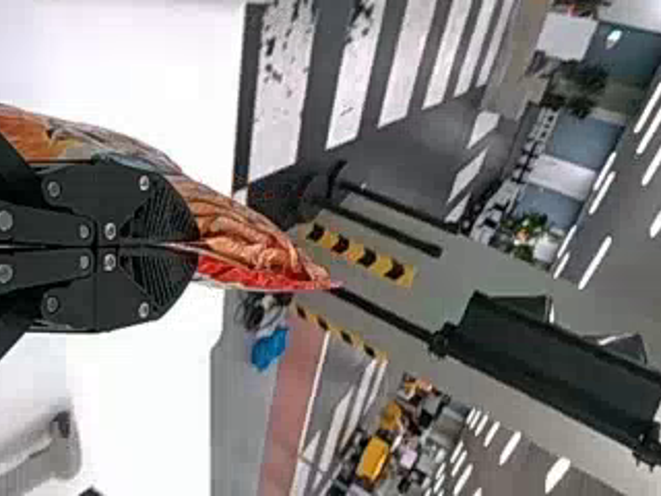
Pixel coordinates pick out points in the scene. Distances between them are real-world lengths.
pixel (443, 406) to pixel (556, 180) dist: 26 feet
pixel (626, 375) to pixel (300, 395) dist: 12 feet
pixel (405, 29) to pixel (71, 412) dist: 10 feet
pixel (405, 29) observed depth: 10 feet
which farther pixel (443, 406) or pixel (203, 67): pixel (443, 406)
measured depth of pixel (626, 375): 5 feet
